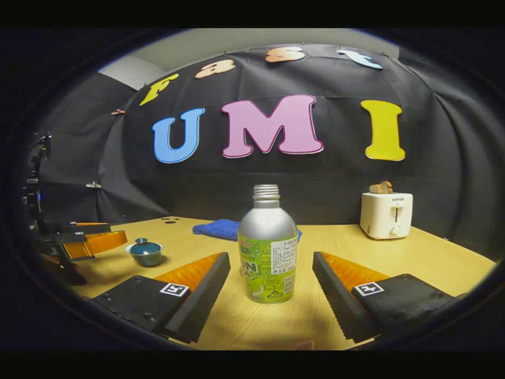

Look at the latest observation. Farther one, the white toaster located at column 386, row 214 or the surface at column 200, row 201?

the surface at column 200, row 201

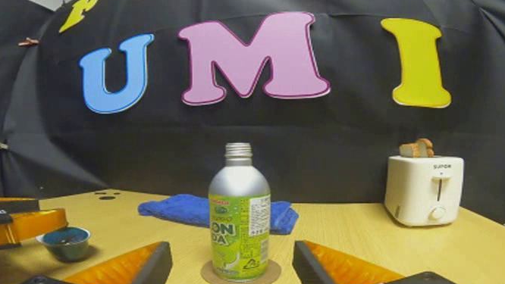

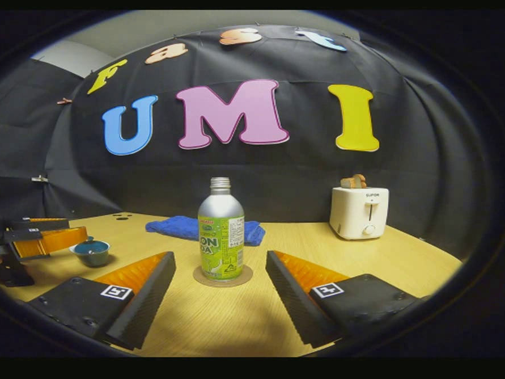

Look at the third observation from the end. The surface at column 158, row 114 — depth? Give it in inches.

22.5 inches

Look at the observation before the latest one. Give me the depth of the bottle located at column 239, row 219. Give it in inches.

8.0 inches

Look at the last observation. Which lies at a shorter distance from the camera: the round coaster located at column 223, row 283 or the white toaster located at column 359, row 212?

the round coaster

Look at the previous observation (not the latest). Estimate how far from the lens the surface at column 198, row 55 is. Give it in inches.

20.7 inches

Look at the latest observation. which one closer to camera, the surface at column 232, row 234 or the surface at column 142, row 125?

the surface at column 232, row 234

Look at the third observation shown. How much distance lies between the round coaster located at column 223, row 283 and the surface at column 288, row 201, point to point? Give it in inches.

15.8 inches

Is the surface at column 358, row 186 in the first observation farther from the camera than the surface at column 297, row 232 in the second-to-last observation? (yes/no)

yes

